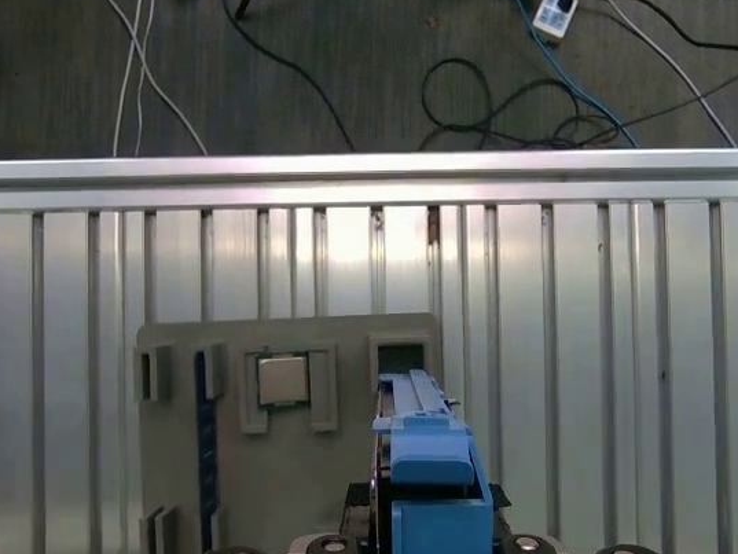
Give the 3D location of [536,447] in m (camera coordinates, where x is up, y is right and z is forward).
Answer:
(-0.119, 0.117, 0.372)

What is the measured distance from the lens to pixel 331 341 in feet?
1.214

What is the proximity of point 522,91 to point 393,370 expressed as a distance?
3.469 feet

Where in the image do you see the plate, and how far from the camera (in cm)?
(293, 498), 36.5 cm

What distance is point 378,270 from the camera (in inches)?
15.17

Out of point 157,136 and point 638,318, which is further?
point 157,136

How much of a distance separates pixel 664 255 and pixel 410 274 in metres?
0.182

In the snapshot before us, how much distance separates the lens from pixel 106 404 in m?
0.382

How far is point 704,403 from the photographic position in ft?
1.216

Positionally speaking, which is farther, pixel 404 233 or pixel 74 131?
pixel 74 131

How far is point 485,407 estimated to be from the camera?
0.375m

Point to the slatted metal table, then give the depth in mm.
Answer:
(663,375), 377 mm

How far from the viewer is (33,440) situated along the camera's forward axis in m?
0.382

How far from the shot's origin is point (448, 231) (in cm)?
38.4

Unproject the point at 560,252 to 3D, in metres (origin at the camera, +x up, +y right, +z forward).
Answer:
(0.017, 0.135, 0.381)

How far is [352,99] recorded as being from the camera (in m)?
1.246

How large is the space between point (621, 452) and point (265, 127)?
1.072 m

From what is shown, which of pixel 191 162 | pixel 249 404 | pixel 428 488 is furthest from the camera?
pixel 191 162

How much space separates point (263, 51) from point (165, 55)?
0.734ft
